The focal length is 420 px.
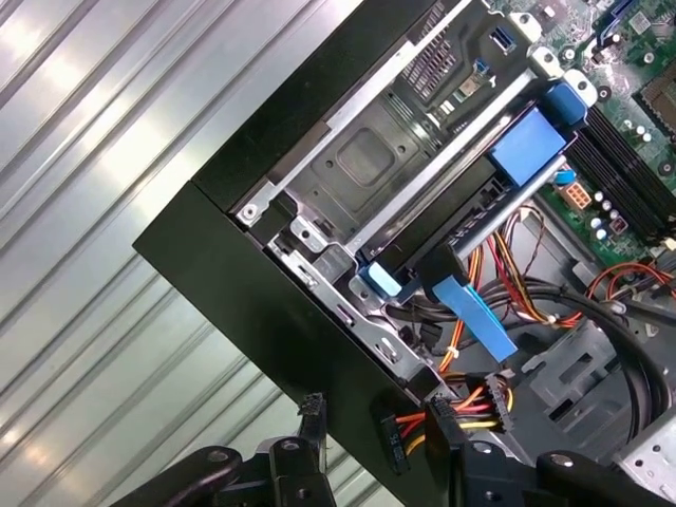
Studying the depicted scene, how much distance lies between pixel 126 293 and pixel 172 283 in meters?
0.212

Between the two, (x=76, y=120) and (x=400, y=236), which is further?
(x=76, y=120)

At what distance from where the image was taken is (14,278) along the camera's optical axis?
1.122ft

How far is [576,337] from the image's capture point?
289mm

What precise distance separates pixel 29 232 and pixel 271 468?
0.345 metres

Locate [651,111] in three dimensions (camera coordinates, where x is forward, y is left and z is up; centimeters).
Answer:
(31.0, -23.5, 11.1)

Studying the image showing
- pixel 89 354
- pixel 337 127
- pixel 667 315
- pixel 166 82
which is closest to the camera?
pixel 337 127

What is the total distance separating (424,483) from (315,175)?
229 millimetres

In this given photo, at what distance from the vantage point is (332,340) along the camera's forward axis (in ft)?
0.551

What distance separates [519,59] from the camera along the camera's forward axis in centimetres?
17.9

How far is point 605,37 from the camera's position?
302mm

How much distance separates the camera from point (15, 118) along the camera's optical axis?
32.8cm

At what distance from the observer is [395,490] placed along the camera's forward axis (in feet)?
0.576

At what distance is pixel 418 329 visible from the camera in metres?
0.284

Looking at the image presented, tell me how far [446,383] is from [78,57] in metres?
0.357

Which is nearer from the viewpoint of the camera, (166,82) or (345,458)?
(166,82)

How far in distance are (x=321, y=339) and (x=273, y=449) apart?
6.6 cm

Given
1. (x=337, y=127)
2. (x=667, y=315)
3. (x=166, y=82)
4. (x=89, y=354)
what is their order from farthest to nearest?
(x=89, y=354) → (x=166, y=82) → (x=667, y=315) → (x=337, y=127)

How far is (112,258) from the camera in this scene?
34.2 cm

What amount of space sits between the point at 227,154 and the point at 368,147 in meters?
0.189

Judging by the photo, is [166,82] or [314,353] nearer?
[314,353]

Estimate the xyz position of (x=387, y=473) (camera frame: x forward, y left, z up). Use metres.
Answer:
(0.174, -0.021, -0.090)

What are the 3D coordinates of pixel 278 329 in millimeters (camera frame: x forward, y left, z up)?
(167, 24, -28)
